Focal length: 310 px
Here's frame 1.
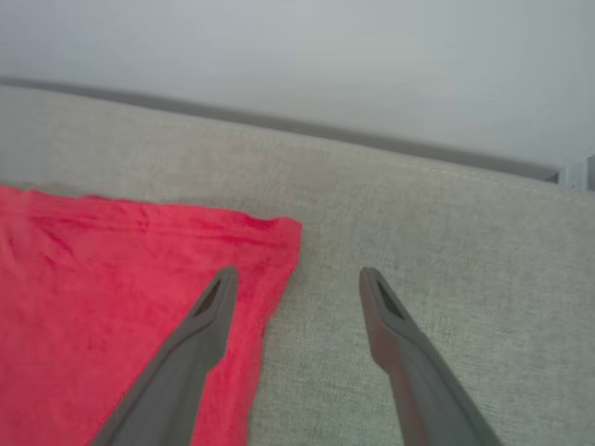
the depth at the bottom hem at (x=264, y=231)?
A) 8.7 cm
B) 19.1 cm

B) 19.1 cm

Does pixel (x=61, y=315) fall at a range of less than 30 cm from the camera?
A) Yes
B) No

A) Yes

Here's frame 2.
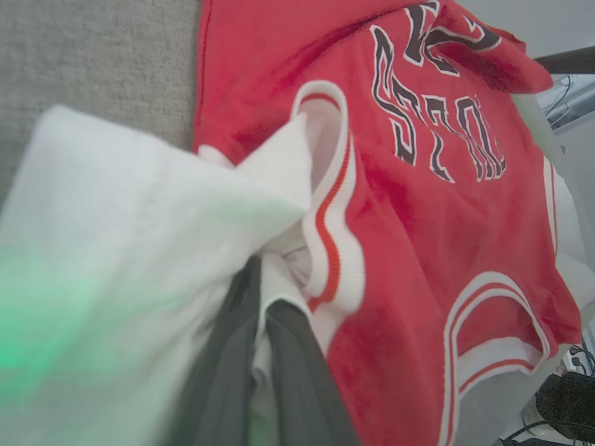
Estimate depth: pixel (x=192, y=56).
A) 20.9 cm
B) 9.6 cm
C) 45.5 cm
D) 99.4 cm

B) 9.6 cm

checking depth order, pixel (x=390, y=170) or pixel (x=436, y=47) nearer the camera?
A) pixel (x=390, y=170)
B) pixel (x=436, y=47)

A) pixel (x=390, y=170)

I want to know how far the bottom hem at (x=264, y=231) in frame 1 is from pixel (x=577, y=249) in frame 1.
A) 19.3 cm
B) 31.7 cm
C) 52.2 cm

A) 19.3 cm

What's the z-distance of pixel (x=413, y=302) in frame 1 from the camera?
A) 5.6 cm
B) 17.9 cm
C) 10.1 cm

B) 17.9 cm

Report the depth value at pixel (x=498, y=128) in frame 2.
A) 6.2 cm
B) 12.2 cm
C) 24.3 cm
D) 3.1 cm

C) 24.3 cm

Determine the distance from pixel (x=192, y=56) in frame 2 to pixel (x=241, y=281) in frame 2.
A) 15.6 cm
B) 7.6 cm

B) 7.6 cm

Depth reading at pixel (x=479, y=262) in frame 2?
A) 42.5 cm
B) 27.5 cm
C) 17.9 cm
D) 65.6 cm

C) 17.9 cm

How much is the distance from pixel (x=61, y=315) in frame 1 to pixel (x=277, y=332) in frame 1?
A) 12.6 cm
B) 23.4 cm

A) 12.6 cm

